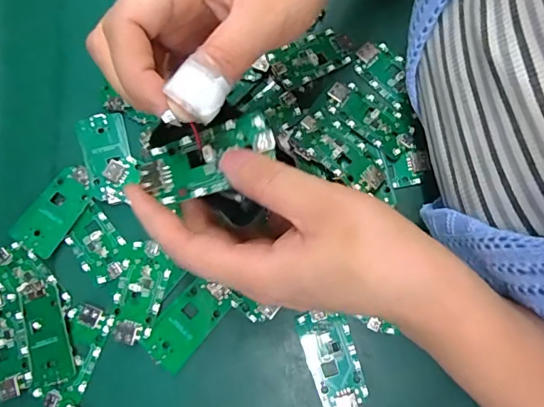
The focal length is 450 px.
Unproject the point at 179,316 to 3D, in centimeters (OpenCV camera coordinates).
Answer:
(-5.9, 7.2, 28.9)

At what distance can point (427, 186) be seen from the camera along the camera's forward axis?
29.9 centimetres

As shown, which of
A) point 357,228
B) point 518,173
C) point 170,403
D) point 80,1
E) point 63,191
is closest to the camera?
point 357,228

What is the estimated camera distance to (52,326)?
286mm

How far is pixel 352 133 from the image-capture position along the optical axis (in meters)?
0.303

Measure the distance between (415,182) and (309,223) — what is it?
0.147m

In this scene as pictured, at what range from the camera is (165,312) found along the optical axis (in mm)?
289

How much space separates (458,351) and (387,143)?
0.514 feet

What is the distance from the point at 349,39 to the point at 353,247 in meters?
0.201

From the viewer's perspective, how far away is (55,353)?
11.19 inches

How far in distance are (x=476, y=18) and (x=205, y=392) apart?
0.840ft

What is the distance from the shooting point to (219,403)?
280 mm

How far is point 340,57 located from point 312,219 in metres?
0.182

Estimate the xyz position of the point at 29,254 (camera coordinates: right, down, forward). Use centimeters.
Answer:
(-16.1, 3.4, 30.1)

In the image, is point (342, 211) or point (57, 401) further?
point (57, 401)

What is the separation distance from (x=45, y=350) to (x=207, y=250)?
16.5 cm

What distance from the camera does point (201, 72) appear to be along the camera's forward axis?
18.4 cm

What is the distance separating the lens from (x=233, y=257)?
7.37 inches

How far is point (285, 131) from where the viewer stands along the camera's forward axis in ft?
0.985

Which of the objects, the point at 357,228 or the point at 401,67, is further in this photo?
the point at 401,67

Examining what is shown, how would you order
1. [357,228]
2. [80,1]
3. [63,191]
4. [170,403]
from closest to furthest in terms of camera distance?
[357,228], [170,403], [63,191], [80,1]

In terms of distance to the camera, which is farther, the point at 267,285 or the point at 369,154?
the point at 369,154

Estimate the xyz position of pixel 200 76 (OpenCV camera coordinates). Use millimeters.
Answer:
(-29, -51, 184)
